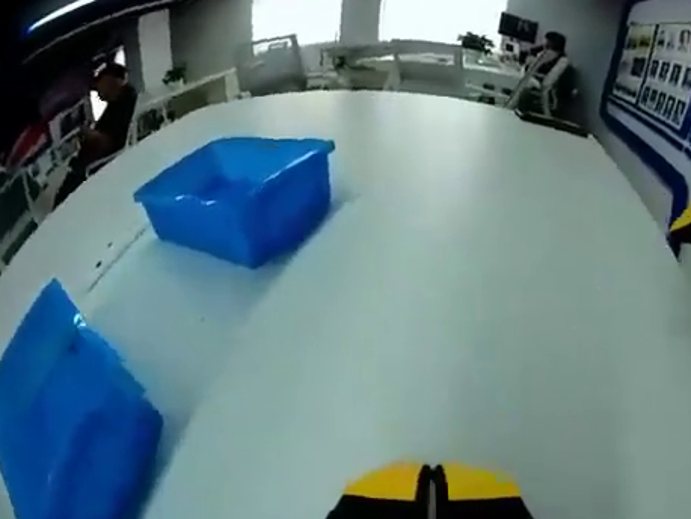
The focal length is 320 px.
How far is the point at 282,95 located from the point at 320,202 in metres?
0.686

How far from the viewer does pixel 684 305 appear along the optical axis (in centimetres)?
15.8

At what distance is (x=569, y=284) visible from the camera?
0.616 ft

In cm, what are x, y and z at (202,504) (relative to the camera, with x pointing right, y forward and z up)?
(-7.7, 10.6, -10.6)

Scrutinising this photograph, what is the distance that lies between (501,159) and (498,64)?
9.084ft

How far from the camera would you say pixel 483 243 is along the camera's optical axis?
0.745 feet

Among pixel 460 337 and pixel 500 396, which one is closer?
pixel 500 396

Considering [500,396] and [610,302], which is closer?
[500,396]

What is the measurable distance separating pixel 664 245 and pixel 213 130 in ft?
2.534

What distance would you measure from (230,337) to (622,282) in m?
0.294

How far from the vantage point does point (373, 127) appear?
46.5 cm

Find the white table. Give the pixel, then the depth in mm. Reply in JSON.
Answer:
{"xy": [491, 290], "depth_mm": 189}

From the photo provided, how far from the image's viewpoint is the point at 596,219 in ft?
0.840

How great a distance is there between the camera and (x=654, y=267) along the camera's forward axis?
0.646ft

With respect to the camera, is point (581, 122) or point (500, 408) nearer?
point (500, 408)

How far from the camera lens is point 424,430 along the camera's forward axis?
0.414 feet

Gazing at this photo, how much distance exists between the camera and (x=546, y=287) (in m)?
0.187

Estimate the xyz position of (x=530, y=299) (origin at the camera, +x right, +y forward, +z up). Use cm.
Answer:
(11.9, 18.0, -2.3)
